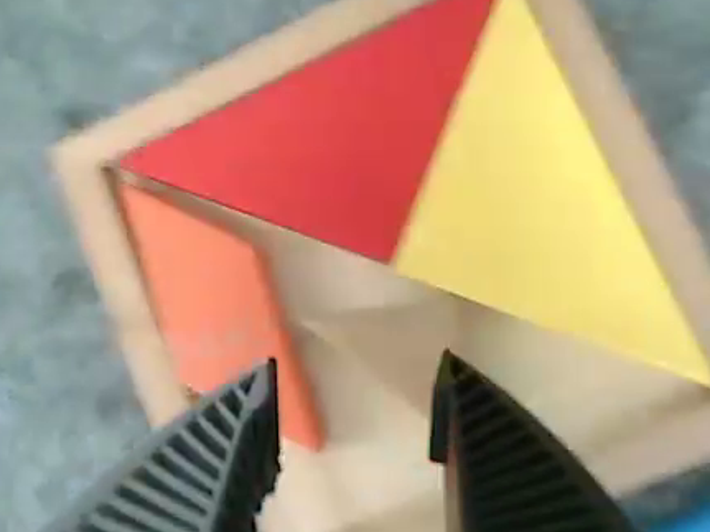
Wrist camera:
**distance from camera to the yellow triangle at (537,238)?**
Its depth is about 159 mm.

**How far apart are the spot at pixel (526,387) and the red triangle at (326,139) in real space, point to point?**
Roughly 70 mm.

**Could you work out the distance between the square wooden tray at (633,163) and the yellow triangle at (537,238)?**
About 25 mm, straight-line.

